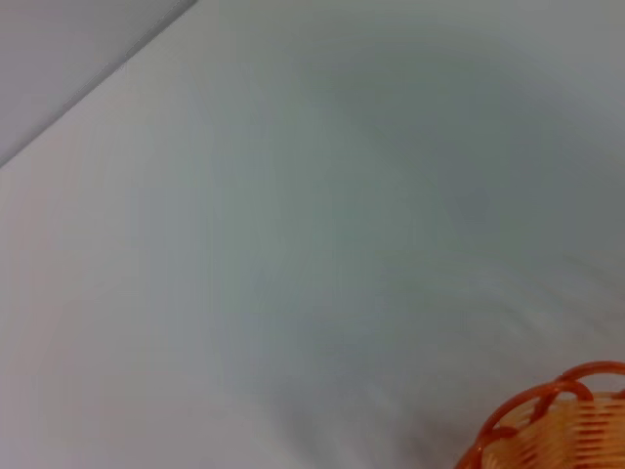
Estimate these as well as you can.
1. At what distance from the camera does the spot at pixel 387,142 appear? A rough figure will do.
269 mm
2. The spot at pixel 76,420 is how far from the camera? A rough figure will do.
231 mm
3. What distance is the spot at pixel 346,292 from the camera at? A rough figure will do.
243 mm
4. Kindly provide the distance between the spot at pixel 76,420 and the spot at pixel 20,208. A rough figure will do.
100 mm
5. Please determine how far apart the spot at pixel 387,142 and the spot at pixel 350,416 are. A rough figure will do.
121 mm
